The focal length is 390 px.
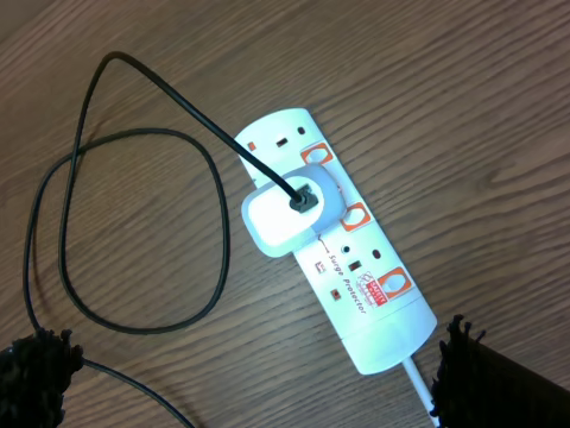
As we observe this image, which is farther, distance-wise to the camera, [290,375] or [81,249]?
[81,249]

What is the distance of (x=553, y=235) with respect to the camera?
0.283m

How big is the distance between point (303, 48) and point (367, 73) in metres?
0.060

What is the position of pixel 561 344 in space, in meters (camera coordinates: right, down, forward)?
(0.188, 0.089, 0.275)

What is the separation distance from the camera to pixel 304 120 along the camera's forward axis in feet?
0.996

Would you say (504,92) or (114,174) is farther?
(114,174)

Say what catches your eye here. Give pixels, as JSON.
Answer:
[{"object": "white adapter", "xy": [285, 208]}]

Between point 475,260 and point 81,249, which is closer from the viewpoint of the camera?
point 475,260

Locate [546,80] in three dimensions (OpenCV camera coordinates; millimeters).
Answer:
(192, -98, 295)

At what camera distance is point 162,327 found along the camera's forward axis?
1.086 ft

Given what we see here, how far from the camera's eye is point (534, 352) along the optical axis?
277 mm

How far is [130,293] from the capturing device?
1.117 feet

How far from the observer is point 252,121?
336 millimetres

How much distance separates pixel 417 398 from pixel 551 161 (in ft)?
0.646

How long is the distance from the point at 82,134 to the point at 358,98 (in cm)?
26.7

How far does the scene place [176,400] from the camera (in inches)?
12.65

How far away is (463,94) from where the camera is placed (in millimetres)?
305

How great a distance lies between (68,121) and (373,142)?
0.982ft
